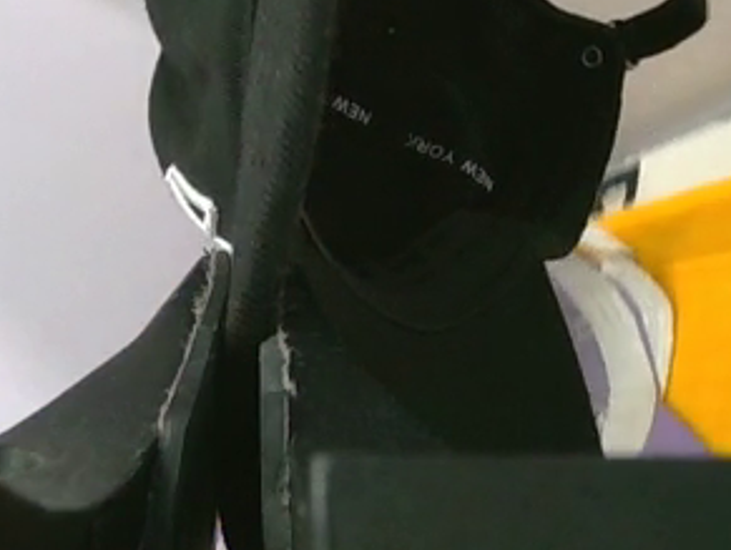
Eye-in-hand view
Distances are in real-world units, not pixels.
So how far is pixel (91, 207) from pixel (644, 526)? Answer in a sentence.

The distance from pixel (91, 207) to pixel (644, 526) is 28.6 in.

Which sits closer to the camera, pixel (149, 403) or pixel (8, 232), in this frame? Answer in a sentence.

Measured from the camera, the closer of pixel (149, 403) and pixel (8, 232) is pixel (149, 403).

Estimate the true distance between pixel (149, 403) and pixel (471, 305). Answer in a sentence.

The Euclidean distance from pixel (149, 403) to pixel (471, 305) measures 5.2 in.

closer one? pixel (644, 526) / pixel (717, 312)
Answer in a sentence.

Pixel (644, 526) and pixel (717, 312) differ in depth, and the closer of them is pixel (644, 526).

